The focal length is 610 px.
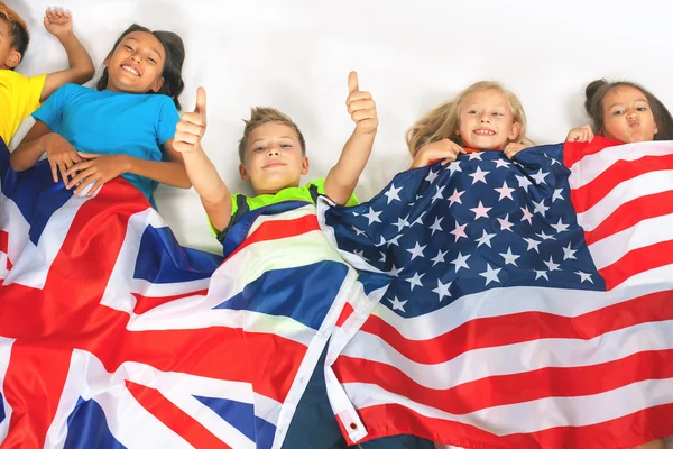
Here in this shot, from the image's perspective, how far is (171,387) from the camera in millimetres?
1089

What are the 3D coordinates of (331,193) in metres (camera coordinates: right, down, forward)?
(-0.01, -0.07, 1.35)

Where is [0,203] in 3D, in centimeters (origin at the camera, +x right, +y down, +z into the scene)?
(-71, -4, 129)

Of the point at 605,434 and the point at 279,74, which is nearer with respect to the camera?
the point at 605,434

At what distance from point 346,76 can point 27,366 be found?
1.09 m

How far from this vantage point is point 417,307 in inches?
47.4

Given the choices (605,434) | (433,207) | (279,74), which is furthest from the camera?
(279,74)

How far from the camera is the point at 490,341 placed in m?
1.13

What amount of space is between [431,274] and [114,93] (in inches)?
36.8

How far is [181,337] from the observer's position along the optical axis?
114 cm

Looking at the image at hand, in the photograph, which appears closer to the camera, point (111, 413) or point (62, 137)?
point (111, 413)

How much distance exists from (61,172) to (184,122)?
13.6 inches

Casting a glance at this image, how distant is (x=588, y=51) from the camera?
70.5 inches

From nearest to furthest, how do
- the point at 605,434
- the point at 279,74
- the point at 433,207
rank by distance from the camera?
the point at 605,434 < the point at 433,207 < the point at 279,74

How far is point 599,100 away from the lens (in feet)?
5.29

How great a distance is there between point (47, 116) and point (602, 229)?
4.36ft

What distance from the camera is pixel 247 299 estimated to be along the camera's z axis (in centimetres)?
119

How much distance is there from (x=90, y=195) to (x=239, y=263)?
36cm

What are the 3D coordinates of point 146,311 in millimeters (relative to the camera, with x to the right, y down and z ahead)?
(-363, 166, 1167)

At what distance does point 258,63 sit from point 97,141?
500mm

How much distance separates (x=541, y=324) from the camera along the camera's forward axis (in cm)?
114

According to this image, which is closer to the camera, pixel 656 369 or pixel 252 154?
pixel 656 369

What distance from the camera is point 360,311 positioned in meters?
1.17
